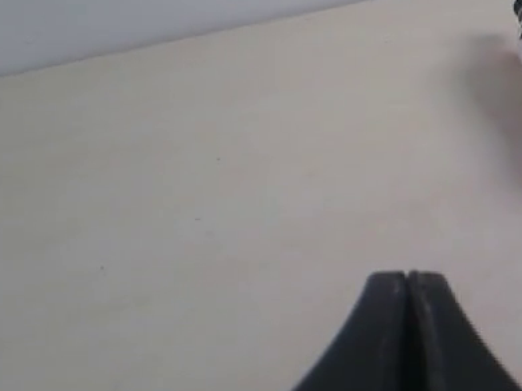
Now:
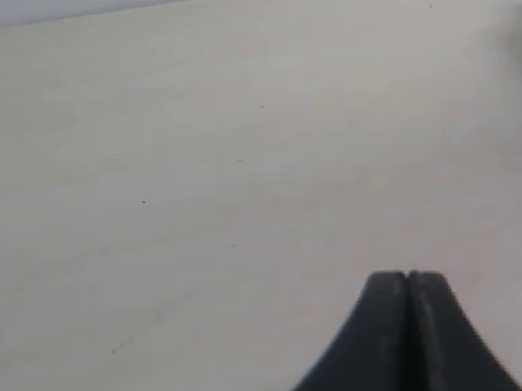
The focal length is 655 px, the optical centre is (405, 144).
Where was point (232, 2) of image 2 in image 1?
[187, 46]
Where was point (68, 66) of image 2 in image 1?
[21, 124]
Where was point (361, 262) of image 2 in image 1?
[315, 325]
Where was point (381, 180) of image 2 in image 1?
[335, 235]
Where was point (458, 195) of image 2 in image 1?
[411, 248]
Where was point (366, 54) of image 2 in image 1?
[321, 97]
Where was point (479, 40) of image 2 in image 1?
[434, 78]
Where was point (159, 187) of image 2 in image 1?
[113, 253]
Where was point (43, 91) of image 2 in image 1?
out of view
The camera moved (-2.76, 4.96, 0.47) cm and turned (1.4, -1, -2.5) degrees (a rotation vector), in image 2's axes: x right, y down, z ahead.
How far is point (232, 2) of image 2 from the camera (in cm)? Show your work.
In image 1: (187, 46)
Lens distortion: small
With the camera's turn undone = (187, 46) rotated by (-1.4, 1, 2.5) degrees = (204, 54)
Parallax in y = 54 − 2 = 52 px
Pixels from centre = 54 − 144 = -90 px
Depth = (focal length × move down − pixels from centre × move ahead) / parallax = (655 × 4.96 − (-90) × 0.47) / 52 = (3248.8 − (-42.3)) / 52 = 3291.1 / 52 = 63.3 cm
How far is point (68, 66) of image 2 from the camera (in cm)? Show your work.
In image 1: (21, 124)
Lens distortion: small
With the camera's turn undone = (21, 124) rotated by (-1.4, 1, 2.5) degrees = (37, 124)
Parallax in y = 124 − 66 = 58 px
Pixels from centre = 124 − 144 = -20 px
Depth = (focal length × move down − pixels from centre × move ahead) / parallax = (655 × 4.96 − (-20) × 0.47) / 58 = (3248.8 − (-9.4)) / 58 = 3258.2 / 58 = 56.2 cm
